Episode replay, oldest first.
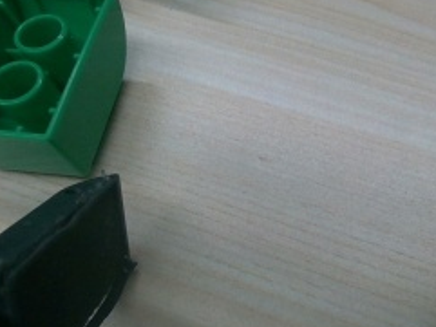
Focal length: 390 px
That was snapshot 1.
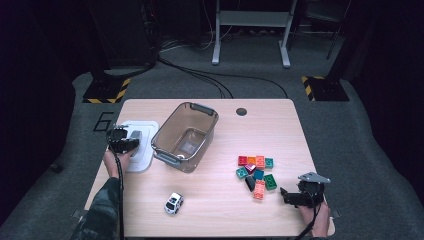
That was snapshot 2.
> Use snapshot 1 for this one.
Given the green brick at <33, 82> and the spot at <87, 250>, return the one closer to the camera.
the spot at <87, 250>
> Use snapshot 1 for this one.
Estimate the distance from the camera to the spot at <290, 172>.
4.2 inches
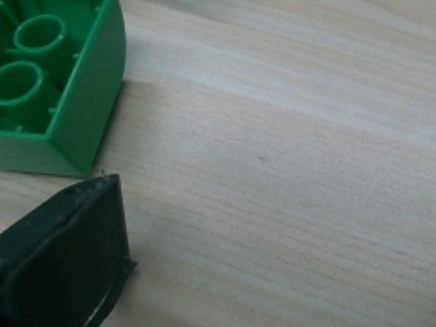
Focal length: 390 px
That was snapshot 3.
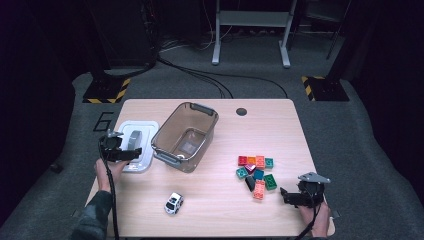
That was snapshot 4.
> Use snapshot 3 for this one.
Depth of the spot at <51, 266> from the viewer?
2.5 inches
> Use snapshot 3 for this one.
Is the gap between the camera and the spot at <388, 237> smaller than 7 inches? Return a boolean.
true
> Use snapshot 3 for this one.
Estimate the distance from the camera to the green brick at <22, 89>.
4.3 inches
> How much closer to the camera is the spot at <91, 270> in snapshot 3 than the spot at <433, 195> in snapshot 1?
0.9 inches
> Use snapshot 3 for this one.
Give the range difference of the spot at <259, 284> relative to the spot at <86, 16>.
-0.9 inches
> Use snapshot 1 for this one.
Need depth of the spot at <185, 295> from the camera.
3.8 inches
